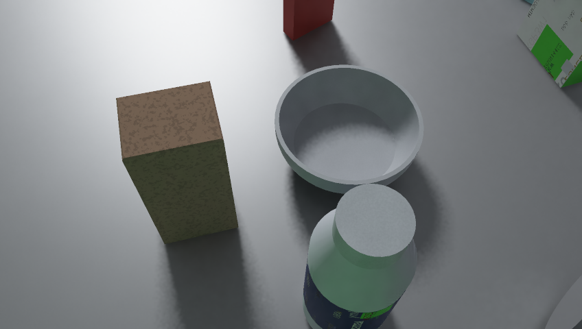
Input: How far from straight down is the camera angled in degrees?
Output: 32°
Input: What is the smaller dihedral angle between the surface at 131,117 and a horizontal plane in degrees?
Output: 0°
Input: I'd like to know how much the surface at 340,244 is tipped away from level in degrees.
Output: 90°
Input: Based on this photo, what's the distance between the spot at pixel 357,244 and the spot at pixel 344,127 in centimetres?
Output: 15.8 cm
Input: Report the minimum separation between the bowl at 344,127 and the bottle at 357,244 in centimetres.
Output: 3.3 cm
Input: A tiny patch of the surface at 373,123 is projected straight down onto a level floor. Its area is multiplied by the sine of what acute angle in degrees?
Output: 90°
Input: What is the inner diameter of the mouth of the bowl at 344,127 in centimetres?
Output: 8.5 cm
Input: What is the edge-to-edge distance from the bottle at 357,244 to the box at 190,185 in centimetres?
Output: 5.2 cm
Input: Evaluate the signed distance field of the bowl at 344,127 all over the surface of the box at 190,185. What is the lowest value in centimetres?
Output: 3.3 cm
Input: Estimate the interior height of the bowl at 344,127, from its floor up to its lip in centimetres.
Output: 2.5 cm
